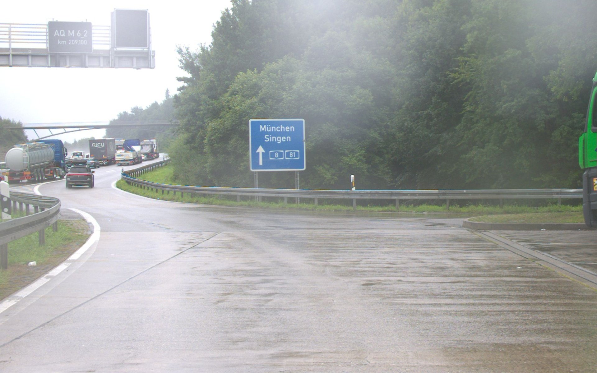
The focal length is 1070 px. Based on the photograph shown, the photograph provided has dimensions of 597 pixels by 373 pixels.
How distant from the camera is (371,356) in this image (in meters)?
8.51

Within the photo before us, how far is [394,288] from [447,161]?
45.8 m

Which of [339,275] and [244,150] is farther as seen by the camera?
[244,150]

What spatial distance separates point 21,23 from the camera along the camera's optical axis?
141 feet

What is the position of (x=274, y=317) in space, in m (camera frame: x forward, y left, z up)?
(10.50, 0.22, -1.32)

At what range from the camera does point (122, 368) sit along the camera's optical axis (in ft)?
26.0

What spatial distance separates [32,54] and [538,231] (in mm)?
25346

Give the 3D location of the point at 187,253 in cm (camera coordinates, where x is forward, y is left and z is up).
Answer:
(1818, 185, -120)

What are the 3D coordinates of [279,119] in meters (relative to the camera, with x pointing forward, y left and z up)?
(47.05, 0.74, 2.76)

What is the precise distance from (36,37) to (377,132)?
17.1 meters

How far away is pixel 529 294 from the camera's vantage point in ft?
41.8

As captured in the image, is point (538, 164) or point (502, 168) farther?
point (502, 168)

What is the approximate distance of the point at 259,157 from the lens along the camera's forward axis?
153 ft

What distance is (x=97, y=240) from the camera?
21400 mm

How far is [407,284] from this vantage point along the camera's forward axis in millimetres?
13572

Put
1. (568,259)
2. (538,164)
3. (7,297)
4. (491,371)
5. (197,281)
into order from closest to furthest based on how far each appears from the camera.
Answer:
(491,371) → (7,297) → (197,281) → (568,259) → (538,164)

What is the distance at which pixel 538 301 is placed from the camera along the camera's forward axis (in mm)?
11926

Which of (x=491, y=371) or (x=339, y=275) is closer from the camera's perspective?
(x=491, y=371)

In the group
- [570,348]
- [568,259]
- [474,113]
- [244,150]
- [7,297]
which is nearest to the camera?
[570,348]

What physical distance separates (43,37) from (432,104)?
1163 inches

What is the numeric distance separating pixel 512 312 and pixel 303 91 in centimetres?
4097

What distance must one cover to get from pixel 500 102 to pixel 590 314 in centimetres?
4261

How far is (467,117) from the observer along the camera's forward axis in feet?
197
